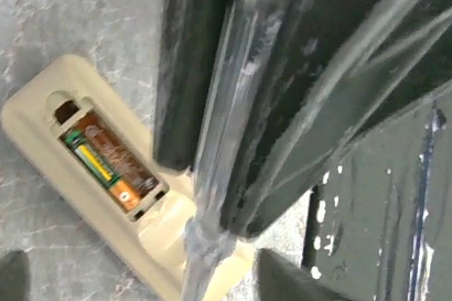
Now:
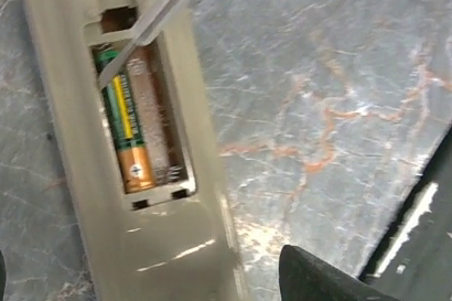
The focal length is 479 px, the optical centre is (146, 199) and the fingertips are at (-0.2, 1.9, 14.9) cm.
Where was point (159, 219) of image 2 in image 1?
[155, 218]
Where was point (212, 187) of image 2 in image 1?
[176, 178]
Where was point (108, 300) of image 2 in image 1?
[148, 282]
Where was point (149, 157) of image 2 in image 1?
[128, 183]
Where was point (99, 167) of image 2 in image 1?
[100, 204]
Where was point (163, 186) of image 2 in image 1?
[147, 195]
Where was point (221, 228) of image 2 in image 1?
[196, 200]
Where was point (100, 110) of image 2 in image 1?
[84, 171]
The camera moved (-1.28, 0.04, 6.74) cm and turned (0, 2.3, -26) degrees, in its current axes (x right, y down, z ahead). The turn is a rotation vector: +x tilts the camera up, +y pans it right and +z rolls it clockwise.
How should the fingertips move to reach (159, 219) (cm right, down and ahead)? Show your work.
Same point in image 1: (155, 218)
Lens distortion: small
Corrected for the turn = (155, 218) rotated by (0, -2.3, 26) degrees = (127, 216)
Disparity in x = 127 - 159 = -32 px
Pixels from centre = 127 - 146 = -19 px
Depth = (focal length × move right - pixels from centre × move ahead) / disparity = (479 × (-1.28) - (-19) × 6.74) / (-32) = (-613.12 - (-128.06)) / (-32) = -485.06 / (-32) = 15.2 cm
Right of the camera = (x - centre x) × depth / focal length = (159 - 146) × 15.2 / 479 = 0.4 cm
Down from the camera = (y - centre y) × depth / focal length = (219 - 199) × 15.2 / 479 = 0.6 cm
Offset = (right, down, depth) - fingertips = (0.4, 0.6, 15.2) - (-0.2, 1.9, 14.9) = (0.6, -1.3, 0.3) cm
Is that point where the fingertips would close? maybe
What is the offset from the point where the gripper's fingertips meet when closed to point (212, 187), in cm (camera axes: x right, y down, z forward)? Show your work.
Same point in image 1: (176, 178)
Lens distortion: small
Corrected for the turn = (176, 178) rotated by (0, -2.3, 26) degrees = (164, 189)
Disparity in x = 164 - 212 = -48 px
Pixels from centre = 164 - 146 = 18 px
Depth = (focal length × move right - pixels from centre × move ahead) / disparity = (479 × (-1.28) - 18 × 6.74) / (-48) = (-613.12 - 121.32) / (-48) = -734.44 / (-48) = 15.3 cm
Right of the camera = (x - centre x) × depth / focal length = (212 - 146) × 15.3 / 479 = 2.1 cm
Down from the camera = (y - centre y) × depth / focal length = (187 - 199) × 15.3 / 479 = -0.4 cm
Offset = (right, down, depth) - fingertips = (2.1, -0.4, 15.3) - (-0.2, 1.9, 14.9) = (2.3, -2.3, 0.4) cm
Is that point where the fingertips would close? no
